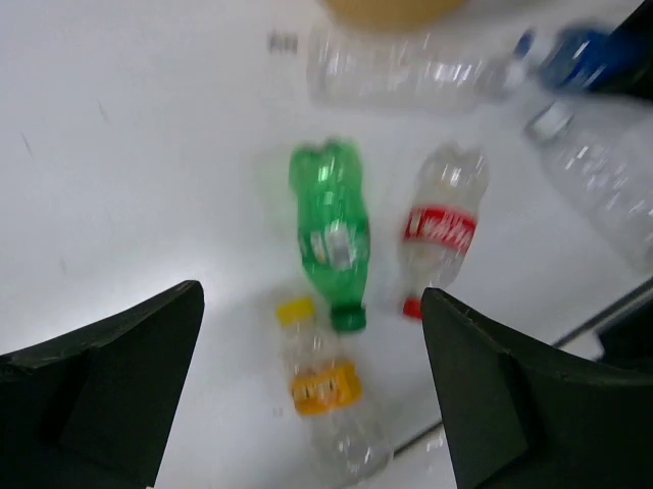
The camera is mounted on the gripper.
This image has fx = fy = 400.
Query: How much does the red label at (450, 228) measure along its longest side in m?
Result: 0.056 meters.
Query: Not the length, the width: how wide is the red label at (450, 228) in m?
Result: It measures about 0.032 meters.
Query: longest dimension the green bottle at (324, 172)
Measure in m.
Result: Roughly 0.157 meters at its longest.
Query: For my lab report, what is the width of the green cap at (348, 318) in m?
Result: Somewhere near 0.029 meters.
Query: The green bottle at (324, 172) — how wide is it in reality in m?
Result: Approximately 0.057 meters.
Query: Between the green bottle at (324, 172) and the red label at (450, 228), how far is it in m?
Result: 0.115 meters or so.
